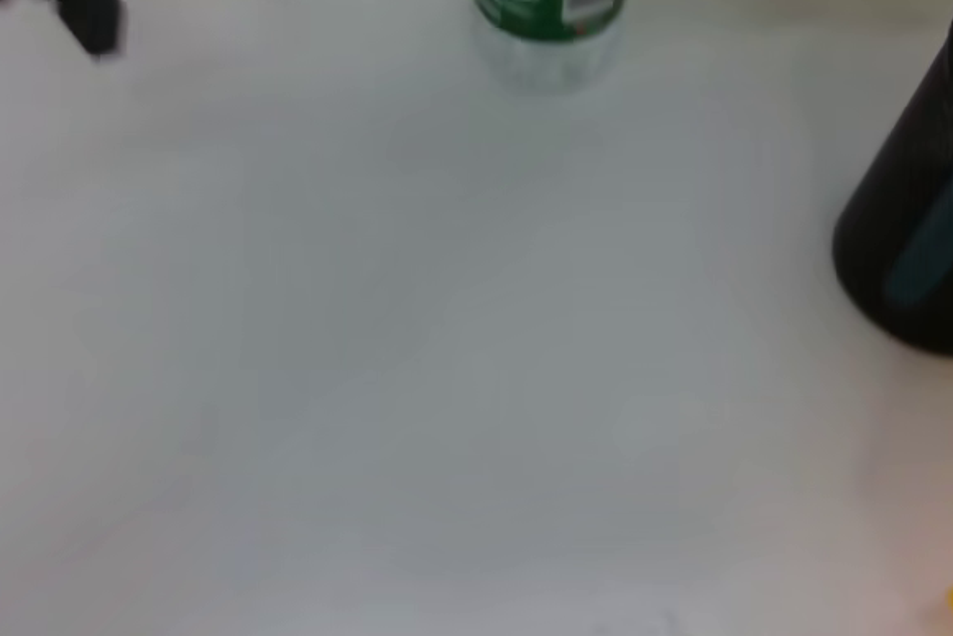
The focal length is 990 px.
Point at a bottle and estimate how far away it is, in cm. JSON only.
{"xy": [546, 2], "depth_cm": 37.0}
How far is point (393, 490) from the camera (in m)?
0.328
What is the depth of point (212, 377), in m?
0.346
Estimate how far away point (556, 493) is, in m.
0.328
